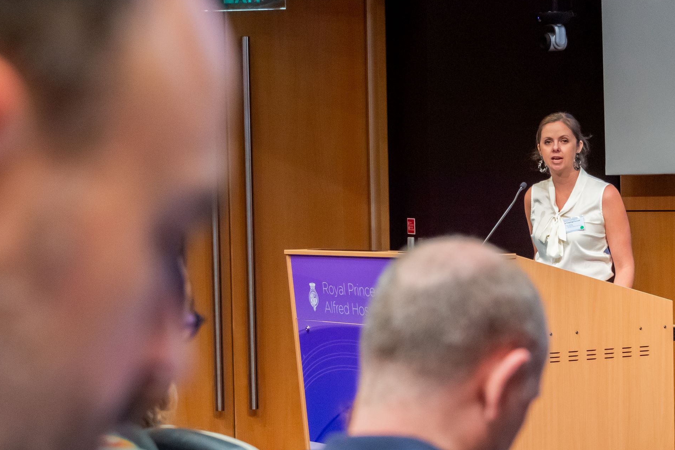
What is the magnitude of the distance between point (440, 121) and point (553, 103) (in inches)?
24.2

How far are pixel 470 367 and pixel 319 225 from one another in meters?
7.84

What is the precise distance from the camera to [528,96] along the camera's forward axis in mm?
9370

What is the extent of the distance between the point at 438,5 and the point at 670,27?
48.6 inches

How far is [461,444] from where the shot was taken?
2.11 meters

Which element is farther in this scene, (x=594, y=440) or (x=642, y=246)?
(x=642, y=246)

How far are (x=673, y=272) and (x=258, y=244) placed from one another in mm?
2205

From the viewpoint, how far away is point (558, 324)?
6214mm

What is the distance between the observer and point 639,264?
9.32 meters

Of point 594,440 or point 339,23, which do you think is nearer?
point 594,440

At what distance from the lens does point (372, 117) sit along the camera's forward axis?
1006 centimetres

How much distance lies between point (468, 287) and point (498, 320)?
53 millimetres

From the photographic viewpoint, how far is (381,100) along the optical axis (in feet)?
32.9

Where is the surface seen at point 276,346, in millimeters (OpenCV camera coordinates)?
(-326, 647, 9915)

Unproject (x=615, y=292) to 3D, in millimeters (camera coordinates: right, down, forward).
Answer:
(967, 234, 6489)

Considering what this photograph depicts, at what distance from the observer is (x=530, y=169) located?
30.8ft

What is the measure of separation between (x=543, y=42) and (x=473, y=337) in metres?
6.98

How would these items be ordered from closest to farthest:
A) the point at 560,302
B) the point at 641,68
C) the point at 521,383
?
the point at 521,383 → the point at 560,302 → the point at 641,68

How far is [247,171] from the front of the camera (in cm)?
970

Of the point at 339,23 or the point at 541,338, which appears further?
the point at 339,23

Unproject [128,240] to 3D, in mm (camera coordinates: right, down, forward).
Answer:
(-39, 3, 349)

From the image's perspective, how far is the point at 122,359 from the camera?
0.35 m

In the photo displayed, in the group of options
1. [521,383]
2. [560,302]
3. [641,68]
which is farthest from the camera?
[641,68]
